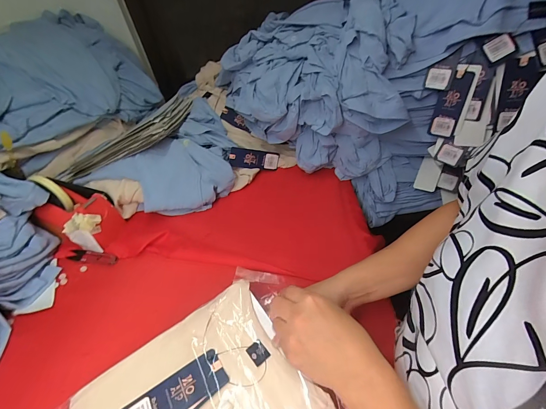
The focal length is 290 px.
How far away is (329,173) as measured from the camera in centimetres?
67.9

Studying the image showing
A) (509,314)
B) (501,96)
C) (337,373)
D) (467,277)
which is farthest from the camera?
(501,96)

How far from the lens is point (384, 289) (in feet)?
1.25

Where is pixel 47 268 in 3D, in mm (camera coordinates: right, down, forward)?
(-405, 115, 524)

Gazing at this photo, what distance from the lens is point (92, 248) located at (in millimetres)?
547

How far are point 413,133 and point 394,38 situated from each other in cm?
20.0

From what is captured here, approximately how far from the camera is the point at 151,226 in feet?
1.88

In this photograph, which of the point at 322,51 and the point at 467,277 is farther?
the point at 322,51

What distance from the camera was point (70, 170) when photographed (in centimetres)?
68.3

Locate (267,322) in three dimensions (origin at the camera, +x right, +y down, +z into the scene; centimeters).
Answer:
(-0.7, 15.3, 37.6)

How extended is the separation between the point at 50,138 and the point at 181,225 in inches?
15.45

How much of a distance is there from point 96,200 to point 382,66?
56.8cm

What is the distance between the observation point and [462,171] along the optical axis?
2.051 ft

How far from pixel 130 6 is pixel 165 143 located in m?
0.53

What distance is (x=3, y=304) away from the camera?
0.45 m

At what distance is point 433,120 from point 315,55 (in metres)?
0.25

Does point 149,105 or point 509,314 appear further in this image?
point 149,105

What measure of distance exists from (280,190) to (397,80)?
12.30 inches

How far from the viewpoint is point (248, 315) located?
38.2cm

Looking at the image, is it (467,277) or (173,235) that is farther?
(173,235)

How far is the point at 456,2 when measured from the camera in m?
0.47

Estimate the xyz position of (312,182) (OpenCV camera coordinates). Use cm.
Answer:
(9.0, -5.0, 66.7)

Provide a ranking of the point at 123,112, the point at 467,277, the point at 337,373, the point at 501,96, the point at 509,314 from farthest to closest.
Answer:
the point at 123,112
the point at 501,96
the point at 337,373
the point at 467,277
the point at 509,314
